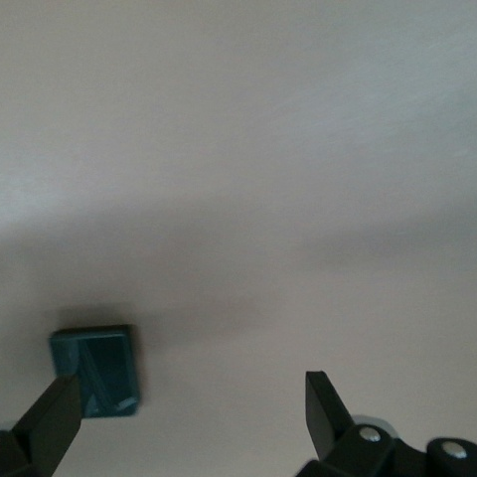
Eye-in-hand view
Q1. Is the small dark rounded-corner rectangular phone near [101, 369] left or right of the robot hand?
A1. Left.

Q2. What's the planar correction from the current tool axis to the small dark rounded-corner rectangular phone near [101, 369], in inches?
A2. Left by 3.5 inches, then down by 2.9 inches.

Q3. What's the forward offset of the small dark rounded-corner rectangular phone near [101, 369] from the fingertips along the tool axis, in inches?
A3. ~6.6 inches.

